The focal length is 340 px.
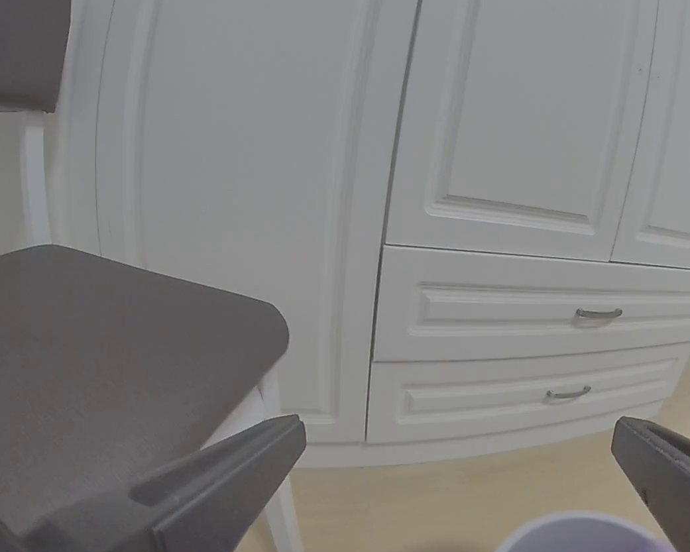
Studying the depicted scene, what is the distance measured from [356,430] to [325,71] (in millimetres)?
549

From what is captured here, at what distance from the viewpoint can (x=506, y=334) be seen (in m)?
0.51

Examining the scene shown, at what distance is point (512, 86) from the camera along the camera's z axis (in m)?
0.38

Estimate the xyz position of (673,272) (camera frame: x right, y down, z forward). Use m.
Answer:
(0.634, 0.003, 0.471)

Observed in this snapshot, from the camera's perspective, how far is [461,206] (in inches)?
17.46

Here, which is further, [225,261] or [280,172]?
[225,261]

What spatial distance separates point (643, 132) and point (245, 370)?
639 mm

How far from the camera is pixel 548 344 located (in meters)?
0.52

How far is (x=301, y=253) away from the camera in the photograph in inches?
18.40

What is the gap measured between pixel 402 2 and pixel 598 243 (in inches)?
18.62

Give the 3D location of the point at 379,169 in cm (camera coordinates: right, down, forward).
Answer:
(4.0, -13.5, 42.7)

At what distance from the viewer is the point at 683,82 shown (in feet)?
1.14

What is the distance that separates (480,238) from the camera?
45.7cm

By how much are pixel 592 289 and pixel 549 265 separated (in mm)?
112

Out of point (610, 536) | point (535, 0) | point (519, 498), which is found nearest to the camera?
point (610, 536)

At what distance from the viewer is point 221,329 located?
24.4cm

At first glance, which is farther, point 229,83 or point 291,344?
point 291,344

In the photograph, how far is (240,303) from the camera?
11.13 inches

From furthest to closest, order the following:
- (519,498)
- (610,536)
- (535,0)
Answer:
(519,498)
(535,0)
(610,536)

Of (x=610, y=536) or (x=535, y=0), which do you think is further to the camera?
(x=535, y=0)

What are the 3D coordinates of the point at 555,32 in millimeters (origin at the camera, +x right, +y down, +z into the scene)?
(271, -346, 347)

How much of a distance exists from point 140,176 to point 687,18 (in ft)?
3.00

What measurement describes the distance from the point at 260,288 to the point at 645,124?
0.66 m
